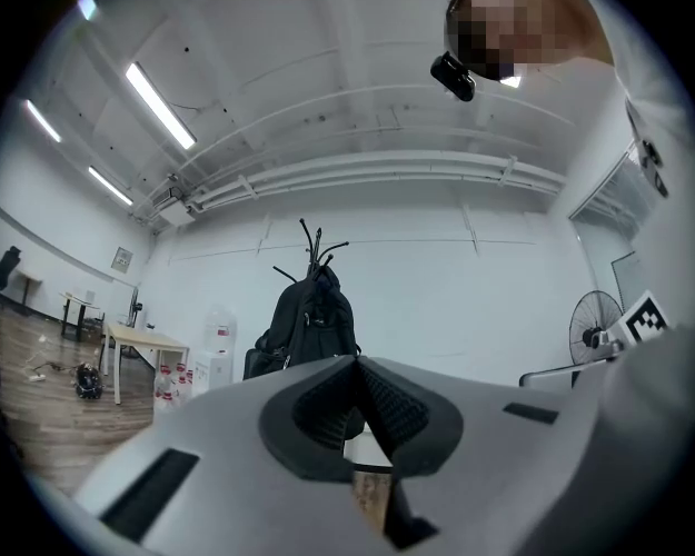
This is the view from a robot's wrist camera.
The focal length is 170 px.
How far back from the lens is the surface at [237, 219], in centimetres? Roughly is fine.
227 cm
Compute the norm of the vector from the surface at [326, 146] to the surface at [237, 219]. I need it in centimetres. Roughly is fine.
172 cm
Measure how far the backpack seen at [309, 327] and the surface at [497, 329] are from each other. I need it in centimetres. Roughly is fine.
155 cm
